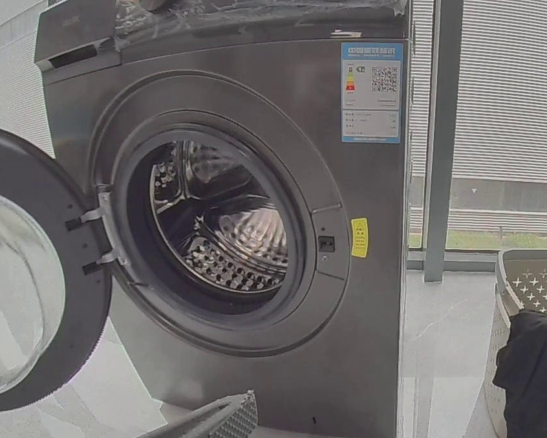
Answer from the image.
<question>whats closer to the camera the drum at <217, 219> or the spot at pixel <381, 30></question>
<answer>The spot at pixel <381, 30></answer>
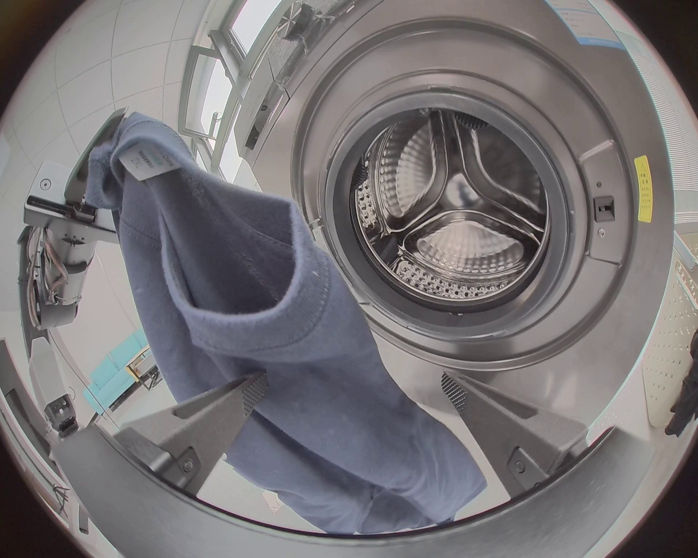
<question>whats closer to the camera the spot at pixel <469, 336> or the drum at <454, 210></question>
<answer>The spot at pixel <469, 336></answer>
